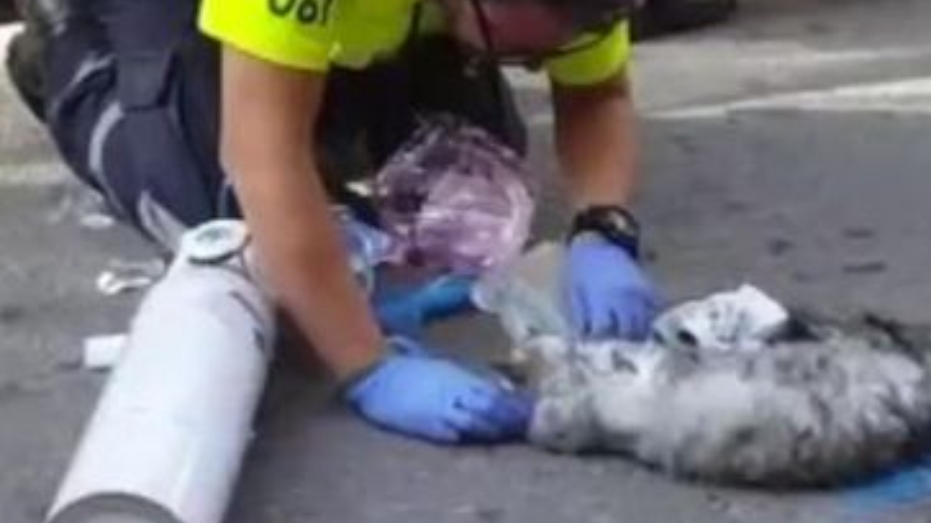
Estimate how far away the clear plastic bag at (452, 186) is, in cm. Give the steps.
Edge pixels: (368, 196), (535, 196)
True size ≈ 22.1 cm
Size in pixels = 535 − 368 = 167 px
Focal length ≈ 3010 px
Distance = focal length × true size / size in pixels = 3010 × 22.1 / 167 = 398.3 cm
